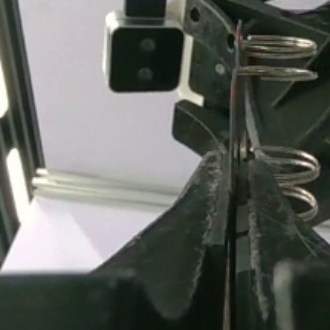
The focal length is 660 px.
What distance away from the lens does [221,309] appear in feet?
0.25

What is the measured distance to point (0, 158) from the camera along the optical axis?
3665 mm

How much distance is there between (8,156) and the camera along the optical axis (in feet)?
12.24

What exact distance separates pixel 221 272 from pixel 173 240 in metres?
0.01

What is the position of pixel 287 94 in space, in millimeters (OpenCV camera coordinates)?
(51, -29, 268)

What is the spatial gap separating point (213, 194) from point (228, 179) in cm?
1.1

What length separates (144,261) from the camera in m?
0.09

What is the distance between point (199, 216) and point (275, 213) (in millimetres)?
12

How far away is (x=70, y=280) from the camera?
36 mm

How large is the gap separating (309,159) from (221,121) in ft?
0.33

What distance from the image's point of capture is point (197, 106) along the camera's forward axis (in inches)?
13.48

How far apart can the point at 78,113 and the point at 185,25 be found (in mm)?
675

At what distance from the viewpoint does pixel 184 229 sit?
0.323ft

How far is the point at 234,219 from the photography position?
10.4 cm

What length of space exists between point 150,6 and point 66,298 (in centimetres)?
33.5

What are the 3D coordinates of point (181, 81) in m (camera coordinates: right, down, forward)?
(0.010, -0.048, 0.374)

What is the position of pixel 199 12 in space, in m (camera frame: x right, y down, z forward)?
(0.018, -0.076, 0.325)

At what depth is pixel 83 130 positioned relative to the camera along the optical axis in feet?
3.33
